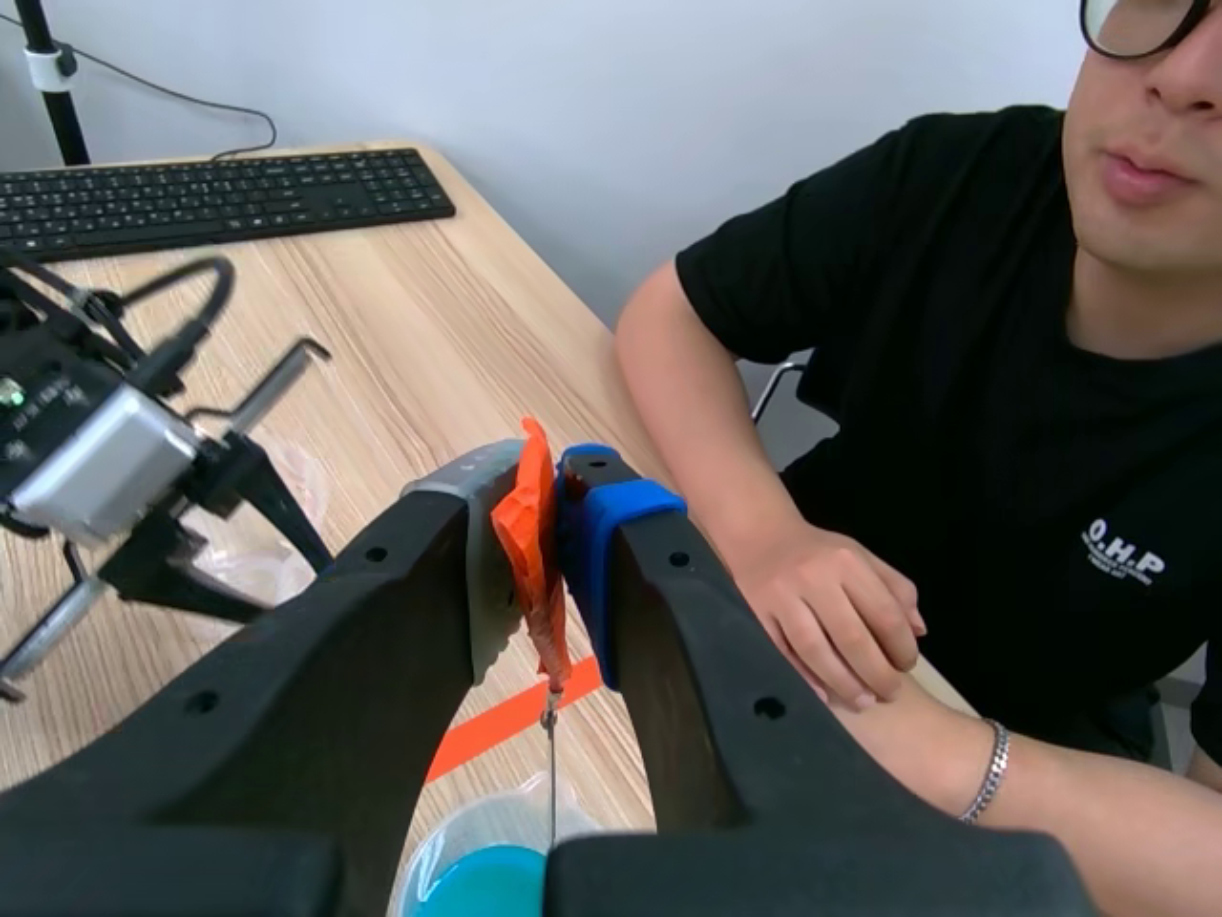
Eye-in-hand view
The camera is 41.7 cm above the tabletop.
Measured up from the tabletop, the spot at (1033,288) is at 20.1 cm.
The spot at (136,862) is 36.5 cm above the tabletop.
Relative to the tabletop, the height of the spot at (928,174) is 22.9 cm.
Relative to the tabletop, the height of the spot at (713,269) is 11.2 cm.
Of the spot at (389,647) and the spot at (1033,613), the spot at (389,647) is higher.
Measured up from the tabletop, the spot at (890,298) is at 14.8 cm.
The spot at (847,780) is 36.4 cm above the tabletop.
